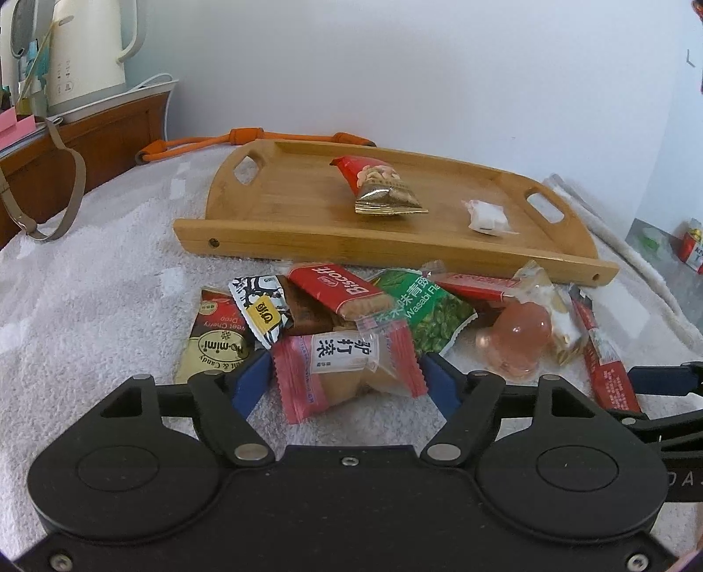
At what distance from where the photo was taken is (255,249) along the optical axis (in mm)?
218

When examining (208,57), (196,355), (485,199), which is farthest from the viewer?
(208,57)

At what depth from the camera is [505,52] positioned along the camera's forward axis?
1.391 ft

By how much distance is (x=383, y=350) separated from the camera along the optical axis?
146mm

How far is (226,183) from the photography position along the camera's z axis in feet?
0.826

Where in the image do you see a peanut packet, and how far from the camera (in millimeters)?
(382, 189), 261 millimeters

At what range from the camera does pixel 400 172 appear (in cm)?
39.2

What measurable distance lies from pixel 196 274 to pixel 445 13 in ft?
1.842

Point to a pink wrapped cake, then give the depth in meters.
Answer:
[347, 370], 0.141 meters

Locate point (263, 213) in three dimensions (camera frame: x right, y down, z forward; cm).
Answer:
(-7.3, -5.4, 26.4)

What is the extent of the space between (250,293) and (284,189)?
6.44 inches

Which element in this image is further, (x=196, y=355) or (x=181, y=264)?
(x=181, y=264)

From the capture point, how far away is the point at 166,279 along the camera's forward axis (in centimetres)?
20.4

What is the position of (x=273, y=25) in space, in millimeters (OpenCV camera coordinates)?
(-147, -479, 473)

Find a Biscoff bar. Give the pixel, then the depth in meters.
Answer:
(341, 291), 0.172 meters

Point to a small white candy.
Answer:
(486, 216)

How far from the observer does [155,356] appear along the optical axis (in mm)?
157

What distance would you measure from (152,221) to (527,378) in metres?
0.326

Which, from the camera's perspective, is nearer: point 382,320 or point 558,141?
point 382,320

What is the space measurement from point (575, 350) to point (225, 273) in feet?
0.789

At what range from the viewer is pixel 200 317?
16.8 cm

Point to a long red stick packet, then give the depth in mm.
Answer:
(609, 361), 157 mm

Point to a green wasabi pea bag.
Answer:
(422, 308)
